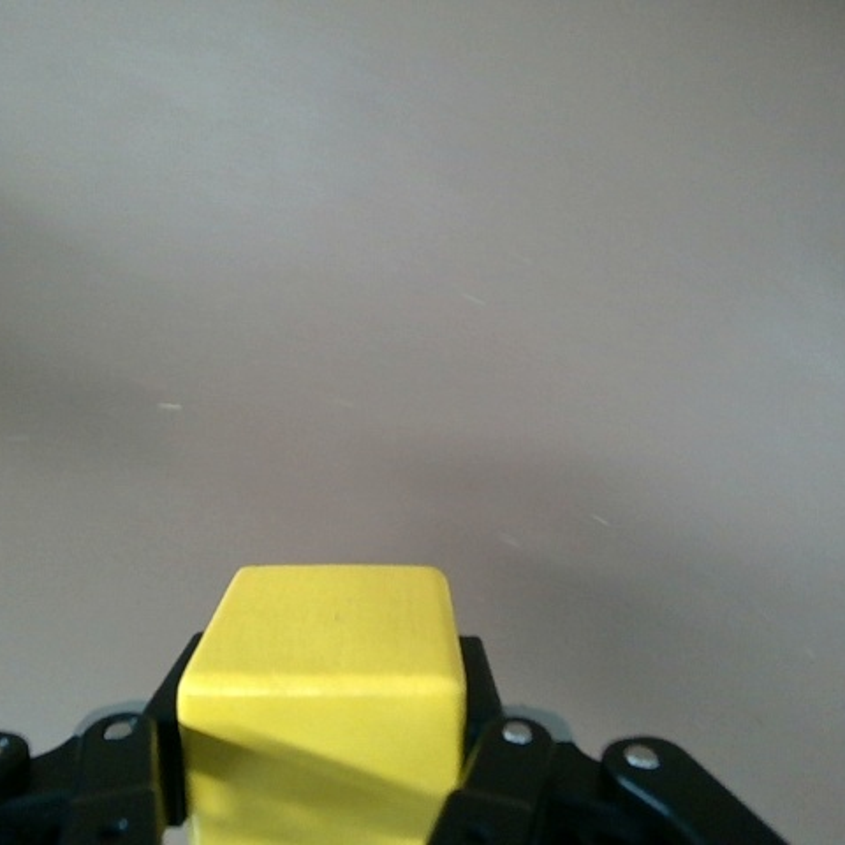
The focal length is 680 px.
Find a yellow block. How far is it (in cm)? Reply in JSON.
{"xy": [321, 687], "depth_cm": 12.0}
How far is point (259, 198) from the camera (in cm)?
39.0
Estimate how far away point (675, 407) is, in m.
0.391
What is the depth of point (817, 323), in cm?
37.5
